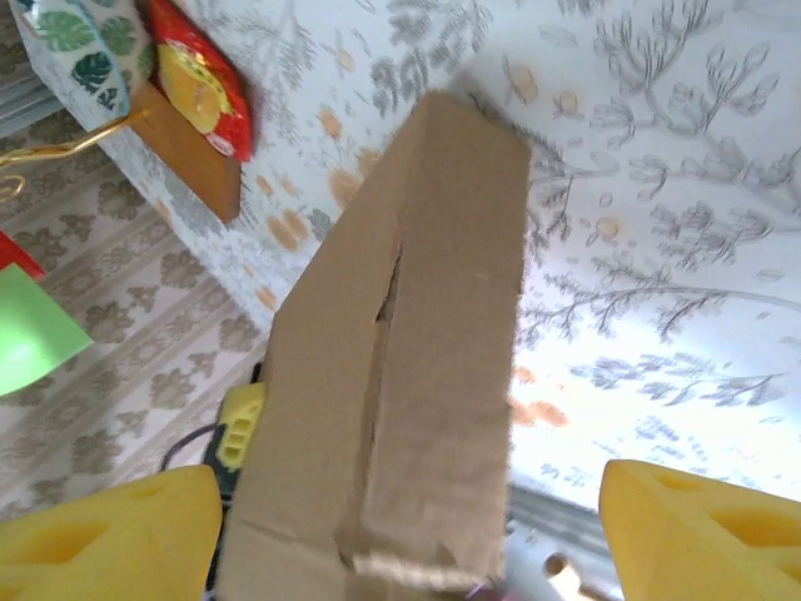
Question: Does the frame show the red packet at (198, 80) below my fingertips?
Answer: No.

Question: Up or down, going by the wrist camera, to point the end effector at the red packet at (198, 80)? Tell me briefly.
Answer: Should be up.

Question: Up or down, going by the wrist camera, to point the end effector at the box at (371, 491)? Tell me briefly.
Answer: Should be down.

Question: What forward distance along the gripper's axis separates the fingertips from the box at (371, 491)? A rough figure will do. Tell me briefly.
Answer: Something like 1 inch.

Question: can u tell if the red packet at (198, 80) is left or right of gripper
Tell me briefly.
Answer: Looks like left.

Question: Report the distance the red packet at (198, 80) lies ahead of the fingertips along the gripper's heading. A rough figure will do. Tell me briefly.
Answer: Around 11 inches to go.

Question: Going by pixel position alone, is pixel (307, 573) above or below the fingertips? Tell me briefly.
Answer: Pixel (307, 573) appears below the fingertips in the photo.

